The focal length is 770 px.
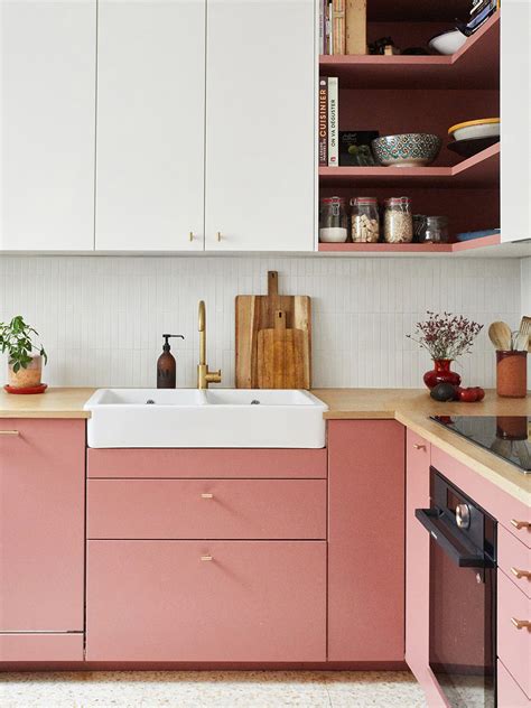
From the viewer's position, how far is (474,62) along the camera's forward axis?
104 inches

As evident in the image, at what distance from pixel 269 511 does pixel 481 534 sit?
2.94 ft

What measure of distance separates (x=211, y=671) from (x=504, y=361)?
1472 millimetres

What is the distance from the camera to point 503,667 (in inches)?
59.1

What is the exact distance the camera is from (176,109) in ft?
8.73

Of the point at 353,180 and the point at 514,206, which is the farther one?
the point at 353,180

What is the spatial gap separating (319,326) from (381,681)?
1.31 meters

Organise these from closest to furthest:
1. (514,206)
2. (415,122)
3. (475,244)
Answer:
(514,206)
(475,244)
(415,122)

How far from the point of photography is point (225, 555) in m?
2.40

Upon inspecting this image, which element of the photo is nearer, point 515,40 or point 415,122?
point 515,40

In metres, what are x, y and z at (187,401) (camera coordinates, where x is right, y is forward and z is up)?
(-0.29, 2.85, -0.18)

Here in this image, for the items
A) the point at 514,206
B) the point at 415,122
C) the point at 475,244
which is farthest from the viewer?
the point at 415,122

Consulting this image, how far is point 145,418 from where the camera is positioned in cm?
237

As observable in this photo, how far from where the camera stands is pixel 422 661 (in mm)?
2170

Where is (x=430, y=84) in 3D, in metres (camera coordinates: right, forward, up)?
(0.63, 2.92, 1.03)

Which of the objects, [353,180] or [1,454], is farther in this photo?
[353,180]

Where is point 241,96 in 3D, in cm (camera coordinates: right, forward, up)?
(-8, 266, 89)

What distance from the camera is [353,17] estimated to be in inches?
108

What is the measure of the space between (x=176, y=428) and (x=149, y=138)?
1027mm

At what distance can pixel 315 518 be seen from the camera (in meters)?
2.41

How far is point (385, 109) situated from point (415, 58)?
34 cm

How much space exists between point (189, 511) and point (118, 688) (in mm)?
600

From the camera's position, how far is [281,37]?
105 inches
